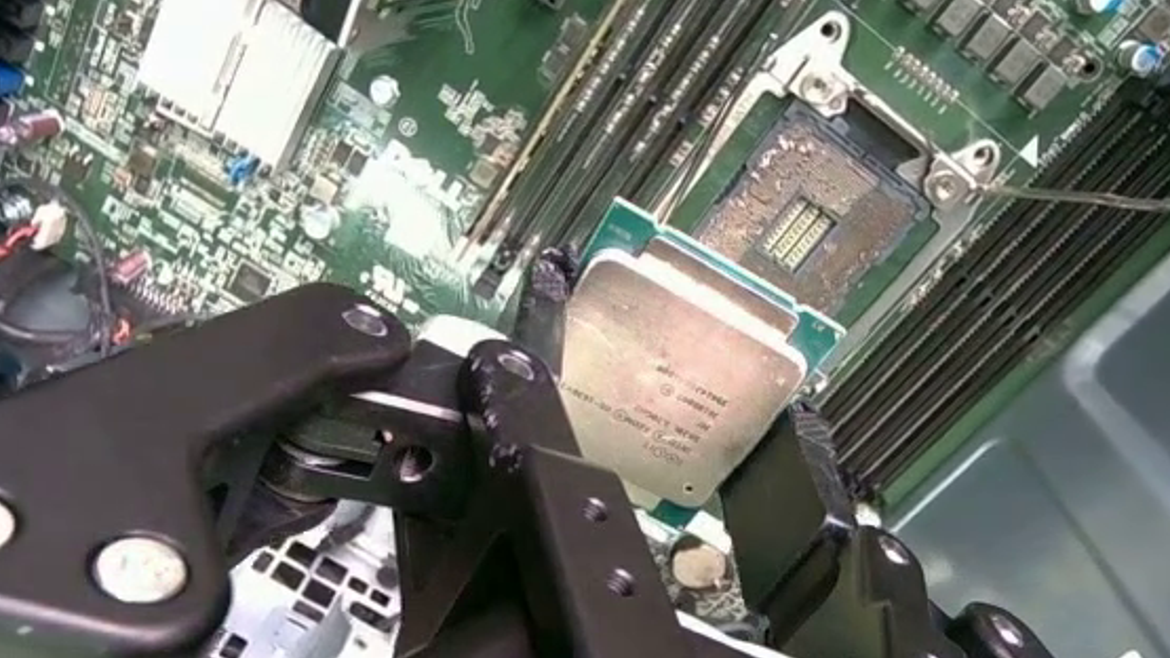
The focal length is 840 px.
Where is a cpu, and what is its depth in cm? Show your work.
Pixel: (671, 395)
Opposite edges: (565, 305), (771, 425)
Size in pixels = sqrt((771 - 565)**2 + (425 - 305)**2) = 238 px
True size ~ 4.2 cm
Depth = focal length * true size / size in pixels = 840 * 4.2 / 238 = 14.8 cm
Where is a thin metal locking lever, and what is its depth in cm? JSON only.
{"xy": [1097, 197], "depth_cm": 23.2}
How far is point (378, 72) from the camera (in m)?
0.235
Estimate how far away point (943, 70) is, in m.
0.223
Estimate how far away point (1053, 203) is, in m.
0.236
